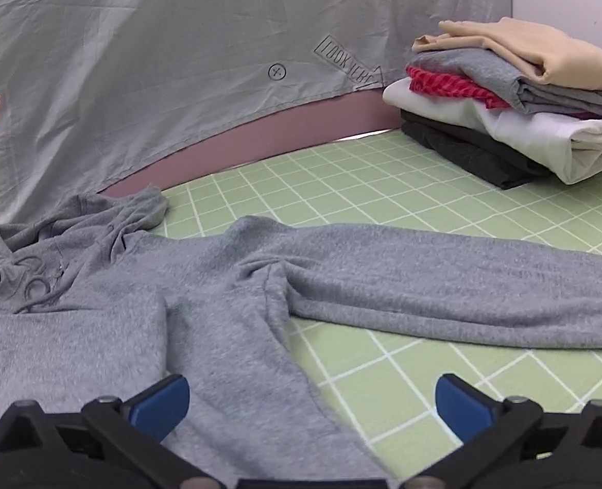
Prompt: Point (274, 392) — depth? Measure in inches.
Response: Point (274, 392) is at a depth of 7.4 inches.

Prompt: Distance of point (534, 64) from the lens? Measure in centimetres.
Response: Measured from the camera, point (534, 64) is 31.7 centimetres away.

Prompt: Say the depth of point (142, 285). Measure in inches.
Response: Measured from the camera, point (142, 285) is 11.7 inches away.

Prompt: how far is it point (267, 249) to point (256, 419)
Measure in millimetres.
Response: The direct distance between point (267, 249) and point (256, 419) works out to 146 millimetres.

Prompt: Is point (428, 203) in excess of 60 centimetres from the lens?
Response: No.

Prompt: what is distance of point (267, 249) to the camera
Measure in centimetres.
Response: Seen from the camera, point (267, 249) lies at a depth of 29.7 centimetres.

